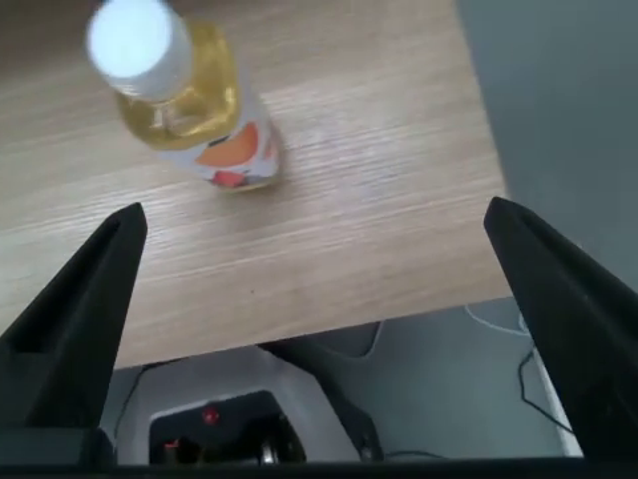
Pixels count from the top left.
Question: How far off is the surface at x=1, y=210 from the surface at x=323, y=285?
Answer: 28.8 centimeters

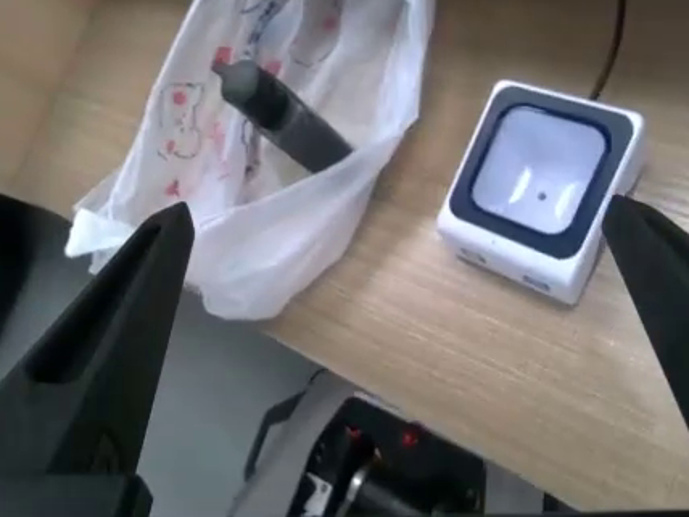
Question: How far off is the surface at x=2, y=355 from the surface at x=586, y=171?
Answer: 180.5 centimeters

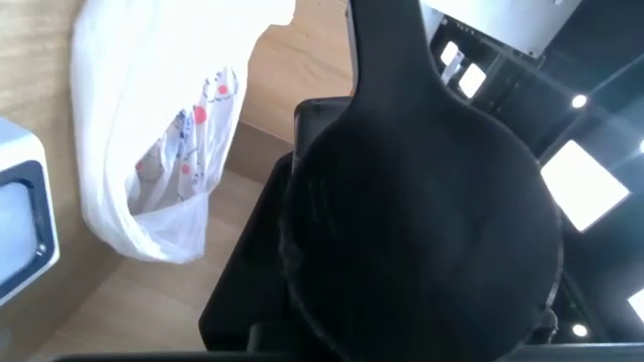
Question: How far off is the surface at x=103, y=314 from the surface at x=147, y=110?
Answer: 33.0 centimeters

